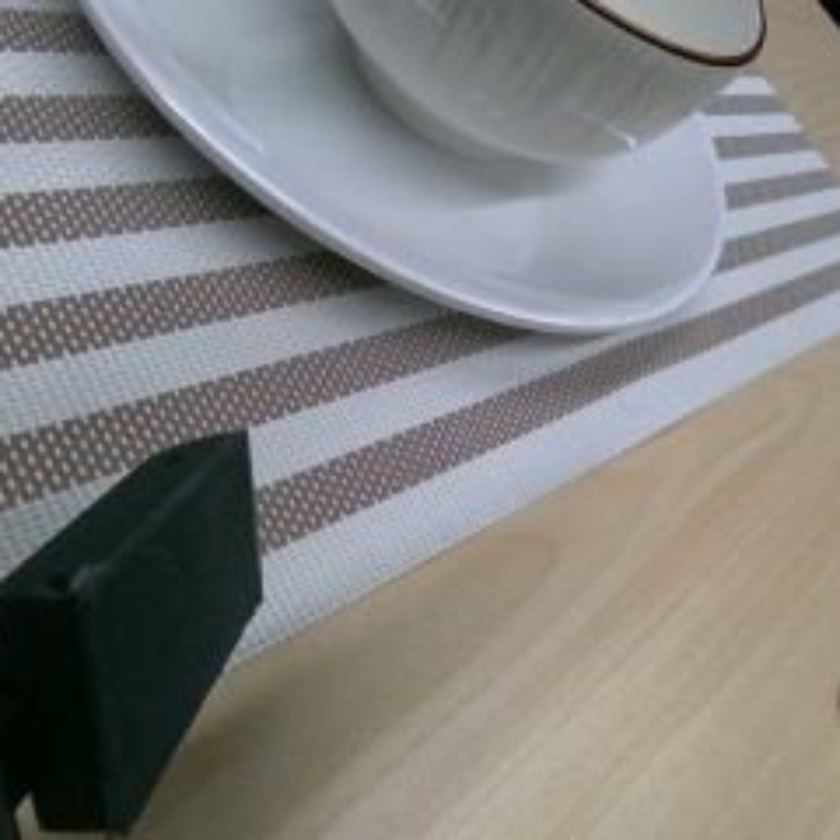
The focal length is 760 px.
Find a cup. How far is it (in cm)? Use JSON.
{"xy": [533, 78], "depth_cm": 15.2}
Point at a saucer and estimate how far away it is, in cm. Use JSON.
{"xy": [558, 250], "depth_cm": 20.5}
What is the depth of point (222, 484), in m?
0.081
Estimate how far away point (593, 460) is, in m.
0.187
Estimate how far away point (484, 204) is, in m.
0.200
